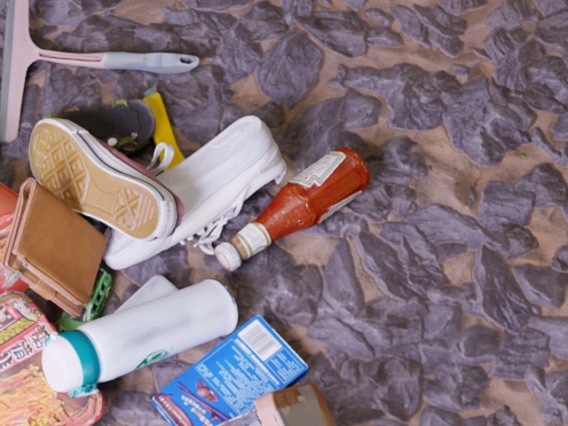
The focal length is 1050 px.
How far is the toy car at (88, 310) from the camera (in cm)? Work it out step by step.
Opposite edges: (111, 272), (59, 330)
Real span parallel to the image plane ≈ 9.0 cm
Span in the image = sqrt((111 - 59)^2 + (330 - 272)^2) = 78 px
Distance from the camera = focal length * real span / span in the image = 1050 * 9.0 / 78 = 121.2 cm
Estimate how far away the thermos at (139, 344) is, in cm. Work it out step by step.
Opposite edges: (44, 375), (235, 300)
Real span parallel to the image plane ≈ 21.9 cm
Span in the image = sqrt((235 - 44)^2 + (375 - 300)^2) = 205 px
Distance from the camera = focal length * real span / span in the image = 1050 * 21.9 / 205 = 112.2 cm
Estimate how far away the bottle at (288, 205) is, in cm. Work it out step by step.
Opposite edges: (219, 263), (362, 158)
Real span parallel to the image plane ≈ 20.8 cm
Span in the image = sqrt((362 - 219)^2 + (263 - 158)^2) = 177 px
Distance from the camera = focal length * real span / span in the image = 1050 * 20.8 / 177 = 123.4 cm
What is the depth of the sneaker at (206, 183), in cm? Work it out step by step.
Opposite edges: (259, 117), (114, 269)
Real span parallel to the image plane ≈ 24.6 cm
Span in the image = sqrt((259 - 114)^2 + (269 - 117)^2) = 210 px
Distance from the camera = focal length * real span / span in the image = 1050 * 24.6 / 210 = 123.0 cm
